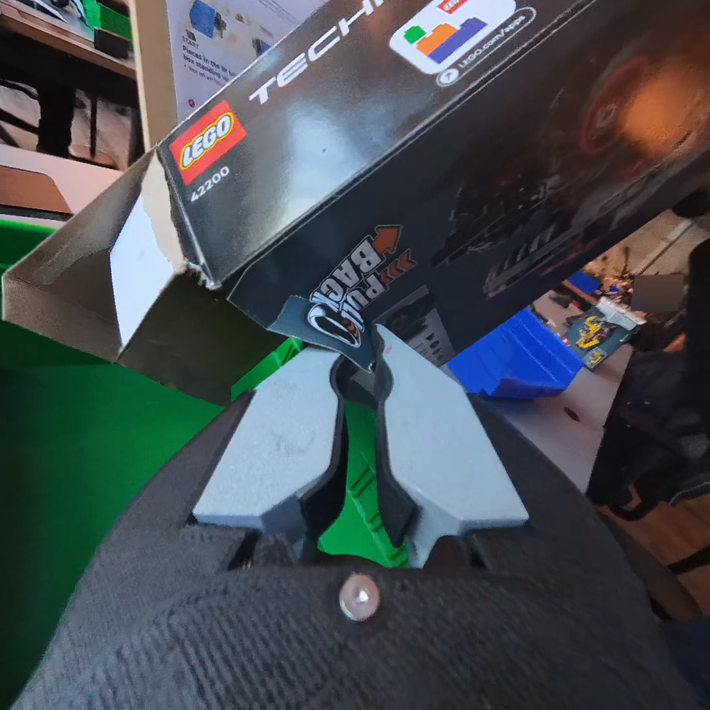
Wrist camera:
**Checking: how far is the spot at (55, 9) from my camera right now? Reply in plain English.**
I'd say 1.354 m.

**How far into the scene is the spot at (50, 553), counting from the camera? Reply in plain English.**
Close to 0.177 m.

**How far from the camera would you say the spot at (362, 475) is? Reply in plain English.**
The camera is 0.215 m from the spot at (362, 475).

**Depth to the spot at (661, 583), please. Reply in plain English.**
About 0.496 m from the camera.

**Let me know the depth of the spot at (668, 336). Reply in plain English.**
2.856 m, roughly.

